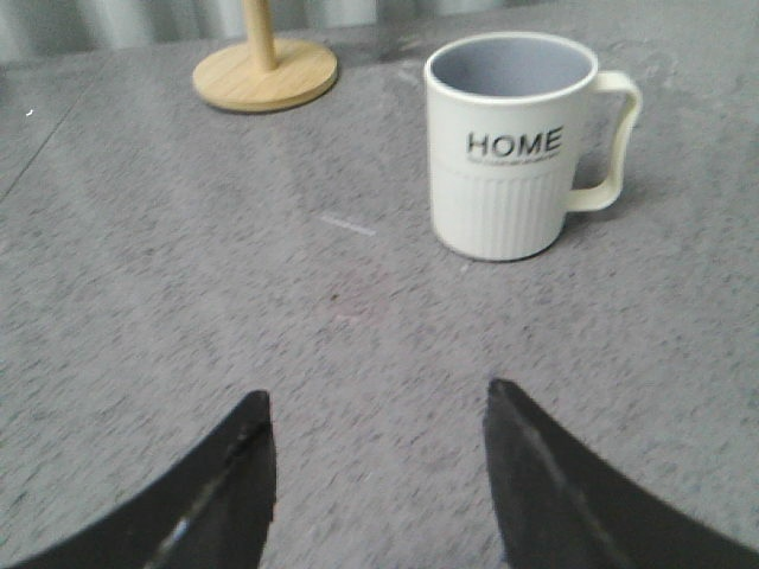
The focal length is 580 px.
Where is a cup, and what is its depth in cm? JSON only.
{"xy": [480, 74], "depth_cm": 33.0}
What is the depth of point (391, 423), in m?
0.254
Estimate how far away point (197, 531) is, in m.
0.068
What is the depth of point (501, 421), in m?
0.099
